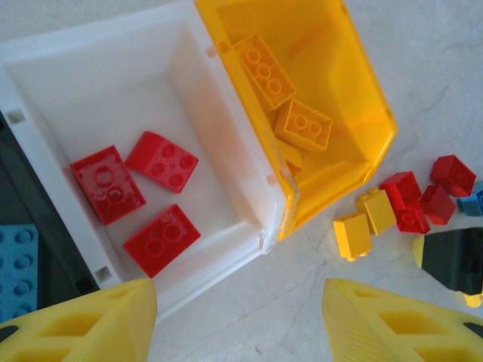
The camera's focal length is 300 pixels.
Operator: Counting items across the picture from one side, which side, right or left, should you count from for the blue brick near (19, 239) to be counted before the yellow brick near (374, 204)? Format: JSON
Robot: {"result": "left"}
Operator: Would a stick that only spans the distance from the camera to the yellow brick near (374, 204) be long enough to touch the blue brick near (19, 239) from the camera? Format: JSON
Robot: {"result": "yes"}
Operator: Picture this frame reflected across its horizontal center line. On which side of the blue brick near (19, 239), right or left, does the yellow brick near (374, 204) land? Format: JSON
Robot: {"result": "right"}
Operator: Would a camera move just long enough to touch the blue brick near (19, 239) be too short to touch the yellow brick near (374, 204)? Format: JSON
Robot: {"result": "yes"}
